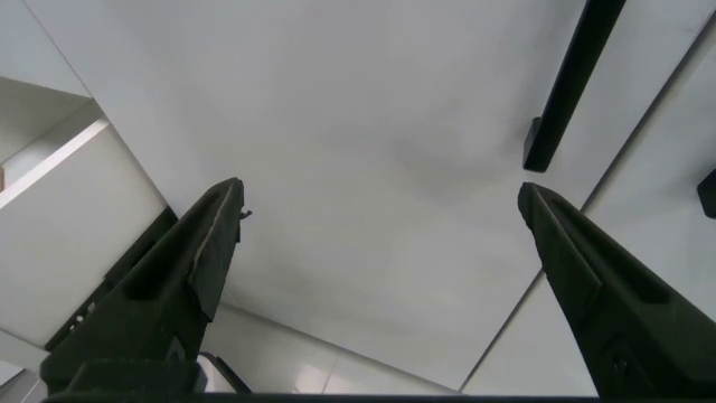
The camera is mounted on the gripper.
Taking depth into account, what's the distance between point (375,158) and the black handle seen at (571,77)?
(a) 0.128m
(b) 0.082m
a
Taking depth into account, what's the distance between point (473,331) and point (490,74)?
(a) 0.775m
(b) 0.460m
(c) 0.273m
c
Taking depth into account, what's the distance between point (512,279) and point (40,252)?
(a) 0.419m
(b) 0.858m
a
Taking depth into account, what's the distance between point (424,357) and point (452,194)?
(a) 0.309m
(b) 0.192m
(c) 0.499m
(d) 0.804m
a
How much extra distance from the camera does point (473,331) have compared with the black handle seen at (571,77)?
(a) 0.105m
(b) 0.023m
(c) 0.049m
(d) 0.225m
d
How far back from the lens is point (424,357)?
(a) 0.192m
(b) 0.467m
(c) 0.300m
b
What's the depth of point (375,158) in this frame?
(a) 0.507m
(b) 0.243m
b
